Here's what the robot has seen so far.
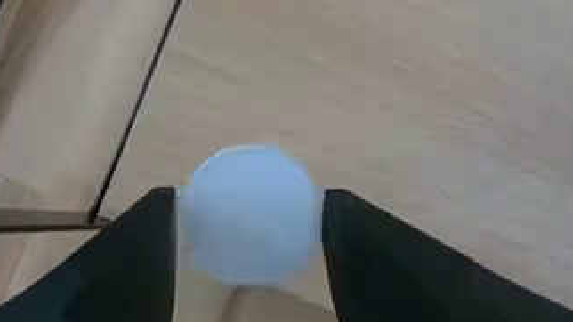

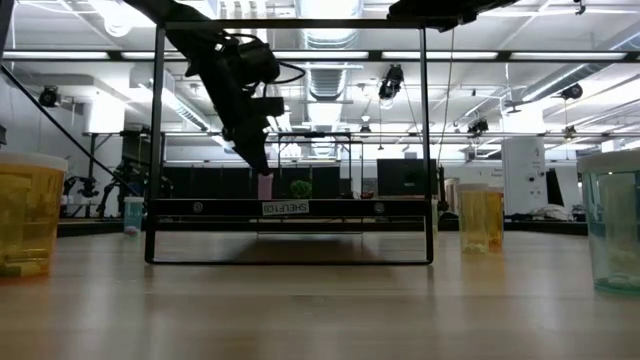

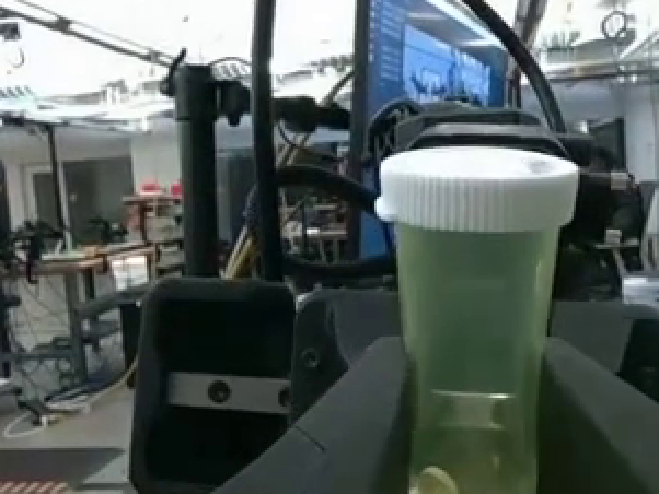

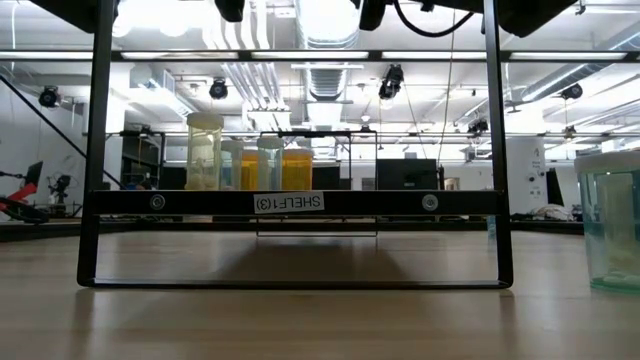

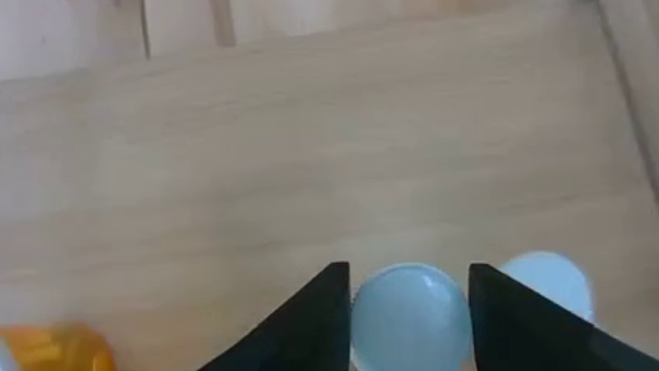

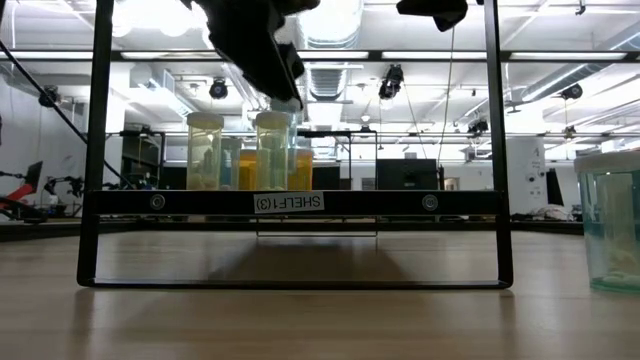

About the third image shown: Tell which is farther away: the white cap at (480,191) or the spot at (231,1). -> the spot at (231,1)
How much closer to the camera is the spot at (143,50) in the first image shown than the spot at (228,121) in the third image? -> 79.9cm
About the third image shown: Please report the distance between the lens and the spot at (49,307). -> 464.6cm
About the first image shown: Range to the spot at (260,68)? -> 17.5cm
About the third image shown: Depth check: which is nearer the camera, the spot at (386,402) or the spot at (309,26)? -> the spot at (386,402)
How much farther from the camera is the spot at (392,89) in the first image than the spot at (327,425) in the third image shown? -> 9.8cm
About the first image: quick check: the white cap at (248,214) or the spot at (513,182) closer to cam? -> the white cap at (248,214)
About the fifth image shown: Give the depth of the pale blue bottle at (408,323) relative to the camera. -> 10.4cm
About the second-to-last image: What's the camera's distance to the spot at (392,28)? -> 21.6cm
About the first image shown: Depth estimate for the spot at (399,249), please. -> 8.3cm
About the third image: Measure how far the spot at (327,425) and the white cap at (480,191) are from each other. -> 3.1cm
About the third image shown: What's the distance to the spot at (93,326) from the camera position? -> 451.7cm
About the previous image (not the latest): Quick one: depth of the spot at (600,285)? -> 18.9cm
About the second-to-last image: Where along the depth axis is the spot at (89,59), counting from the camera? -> 26.3cm
